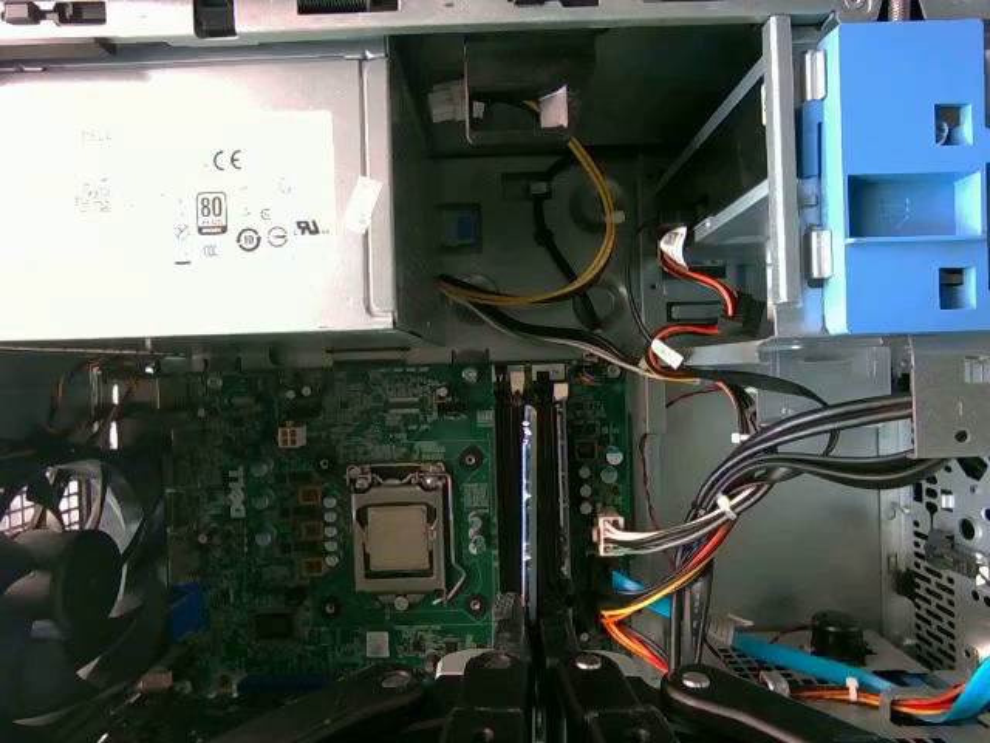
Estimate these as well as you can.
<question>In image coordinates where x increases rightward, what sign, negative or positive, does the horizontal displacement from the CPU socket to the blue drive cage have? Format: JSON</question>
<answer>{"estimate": "positive"}</answer>
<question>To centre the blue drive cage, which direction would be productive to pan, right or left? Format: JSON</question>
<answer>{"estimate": "right"}</answer>
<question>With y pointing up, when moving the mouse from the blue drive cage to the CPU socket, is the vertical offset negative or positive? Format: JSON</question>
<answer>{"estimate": "negative"}</answer>
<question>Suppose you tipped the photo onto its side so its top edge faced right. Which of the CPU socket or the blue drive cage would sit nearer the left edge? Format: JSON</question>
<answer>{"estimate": "the CPU socket"}</answer>
